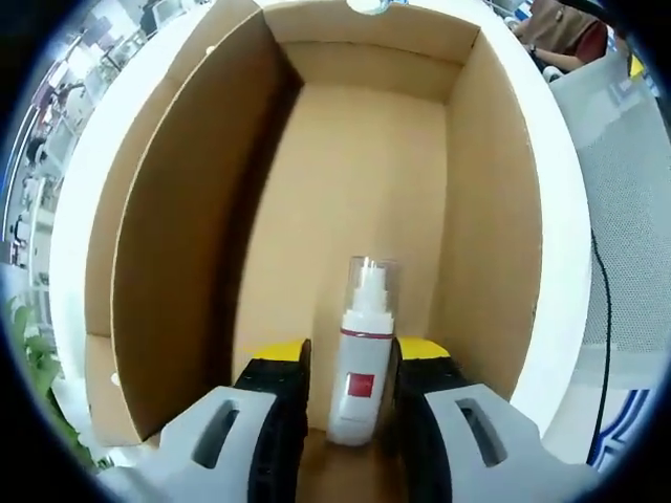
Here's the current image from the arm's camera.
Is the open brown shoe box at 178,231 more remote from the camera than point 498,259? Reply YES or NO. YES.
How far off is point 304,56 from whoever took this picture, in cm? 12.4 centimeters.
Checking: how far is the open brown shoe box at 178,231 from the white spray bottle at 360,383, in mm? 118 millimeters.
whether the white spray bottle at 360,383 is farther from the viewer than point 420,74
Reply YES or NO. NO.
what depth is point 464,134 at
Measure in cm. 11.4 centimeters.
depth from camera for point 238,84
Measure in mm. 103 millimeters.
